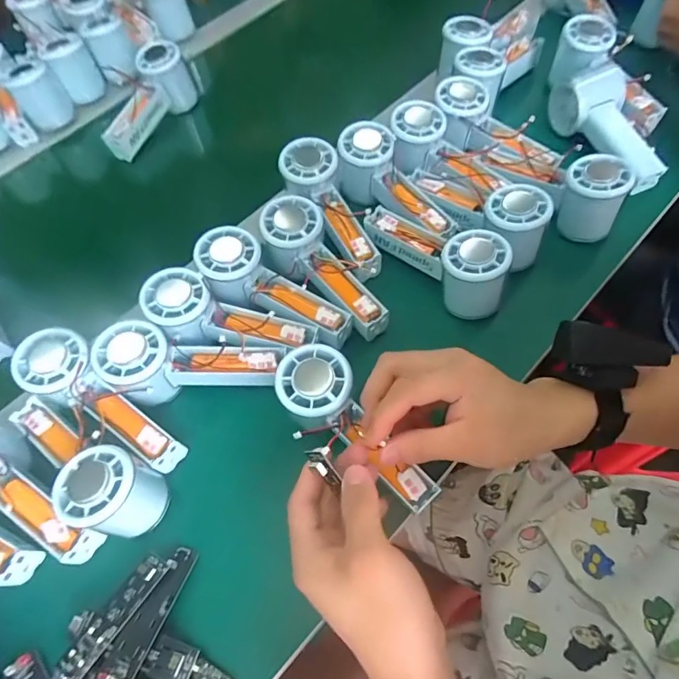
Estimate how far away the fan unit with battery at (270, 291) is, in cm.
39.7
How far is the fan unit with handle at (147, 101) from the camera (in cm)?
54.2
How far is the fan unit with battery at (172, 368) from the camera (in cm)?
37.7
